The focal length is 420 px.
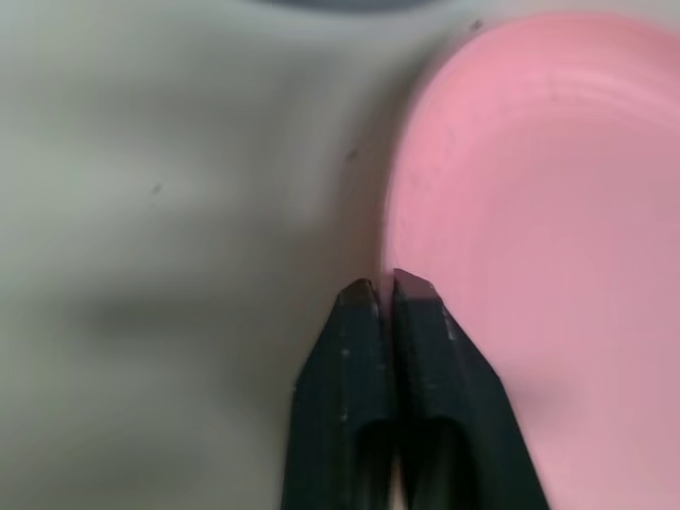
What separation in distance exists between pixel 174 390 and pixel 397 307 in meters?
0.058

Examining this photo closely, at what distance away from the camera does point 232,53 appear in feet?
0.429

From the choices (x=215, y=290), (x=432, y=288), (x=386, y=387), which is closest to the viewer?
(x=386, y=387)

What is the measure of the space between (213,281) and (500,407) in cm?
7.7

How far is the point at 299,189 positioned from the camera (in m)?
0.124

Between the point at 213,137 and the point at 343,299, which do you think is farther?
the point at 213,137

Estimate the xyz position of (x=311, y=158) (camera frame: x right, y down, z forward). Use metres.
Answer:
(-0.008, -0.029, 0.127)

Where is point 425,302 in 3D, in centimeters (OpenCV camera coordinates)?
(1.6, 0.9, 7.7)

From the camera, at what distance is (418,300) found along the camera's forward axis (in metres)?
0.078

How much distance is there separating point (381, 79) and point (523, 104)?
0.158 ft

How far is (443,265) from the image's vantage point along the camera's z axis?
0.115 meters

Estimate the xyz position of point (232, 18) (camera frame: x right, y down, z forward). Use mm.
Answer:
(-34, -76, 134)

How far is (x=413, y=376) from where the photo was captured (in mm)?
64

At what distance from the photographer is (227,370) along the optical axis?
0.103 m

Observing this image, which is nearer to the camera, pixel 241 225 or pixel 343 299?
pixel 343 299

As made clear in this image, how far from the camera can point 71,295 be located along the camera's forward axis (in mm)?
102

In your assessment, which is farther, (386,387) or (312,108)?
(312,108)

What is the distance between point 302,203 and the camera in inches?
4.82

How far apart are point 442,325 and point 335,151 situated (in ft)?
0.243

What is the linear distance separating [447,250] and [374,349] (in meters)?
0.057

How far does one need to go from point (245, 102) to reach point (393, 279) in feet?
0.246

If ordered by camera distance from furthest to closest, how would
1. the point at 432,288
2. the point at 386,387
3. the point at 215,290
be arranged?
1. the point at 215,290
2. the point at 432,288
3. the point at 386,387

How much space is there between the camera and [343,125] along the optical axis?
131 mm
